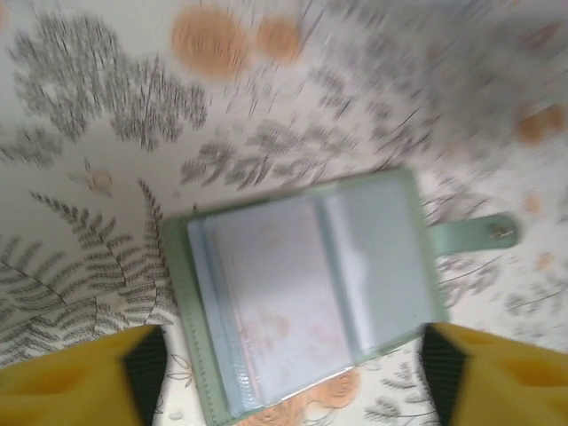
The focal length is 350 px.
> In three-dimensional space, how far apart are the spot at pixel (440,164) and the spot at pixel (301,382) (metres)? Number only.
0.170
> How far is the spot at pixel (120,106) to the spot at pixel (123,51) (metres)? Number only.
0.028
> Is the spot at pixel (301,382) or is the spot at pixel (366,361) the farther one from the camera?
spot at pixel (366,361)
> depth from camera for the spot at pixel (123,51)
Give it in metres. Number only.
0.167
> Need to know the nearer one: the spot at pixel (414,314) or the spot at pixel (508,204).
spot at pixel (414,314)
> How much further from the camera does the spot at pixel (440,164) appear to be than the spot at pixel (120,106) (metres)? Number only.
0.077
> what is distance between the spot at pixel (414,314) and the spot at pixel (508,204)
Give it in metres. Number only.
0.128
